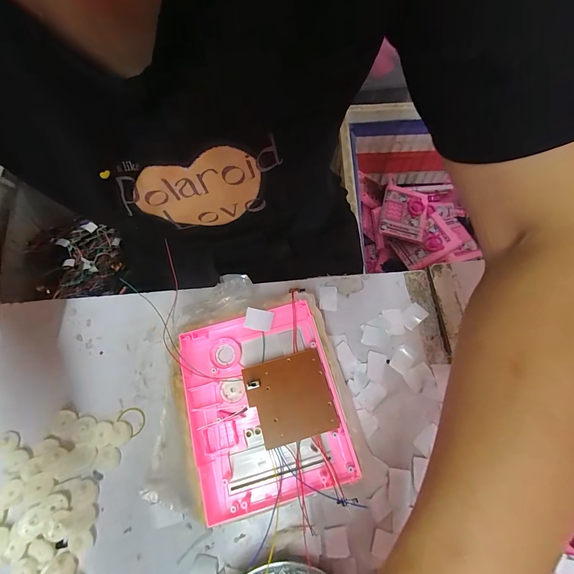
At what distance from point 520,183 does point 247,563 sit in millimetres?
358

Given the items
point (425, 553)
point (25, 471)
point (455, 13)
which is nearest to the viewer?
point (425, 553)

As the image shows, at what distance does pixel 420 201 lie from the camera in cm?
90.3

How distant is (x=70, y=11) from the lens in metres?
0.157

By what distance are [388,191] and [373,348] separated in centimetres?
72.9

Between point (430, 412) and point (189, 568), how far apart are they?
0.265 metres

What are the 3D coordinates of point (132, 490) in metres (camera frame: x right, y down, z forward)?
(-0.148, 0.195, 0.291)

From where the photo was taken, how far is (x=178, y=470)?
0.289 meters

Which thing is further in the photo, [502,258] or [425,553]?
[502,258]

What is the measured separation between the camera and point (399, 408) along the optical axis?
30.8 cm

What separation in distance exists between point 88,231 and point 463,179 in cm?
76.7

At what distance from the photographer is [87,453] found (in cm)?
30.2

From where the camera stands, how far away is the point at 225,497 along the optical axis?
25.9 centimetres

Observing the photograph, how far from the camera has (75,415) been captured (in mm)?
316

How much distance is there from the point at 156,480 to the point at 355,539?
19.0 centimetres

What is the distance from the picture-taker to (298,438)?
0.878ft

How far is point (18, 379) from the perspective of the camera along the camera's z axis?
32.9cm

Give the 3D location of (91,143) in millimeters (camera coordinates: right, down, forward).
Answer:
(-141, -103, 219)

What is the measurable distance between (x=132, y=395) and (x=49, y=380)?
0.095 m

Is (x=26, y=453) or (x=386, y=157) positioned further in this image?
(x=386, y=157)

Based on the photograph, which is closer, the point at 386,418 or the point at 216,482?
the point at 216,482

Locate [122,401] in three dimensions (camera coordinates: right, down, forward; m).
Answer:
(-0.174, 0.121, 0.321)

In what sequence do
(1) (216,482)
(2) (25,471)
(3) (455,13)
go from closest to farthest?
(3) (455,13) < (1) (216,482) < (2) (25,471)
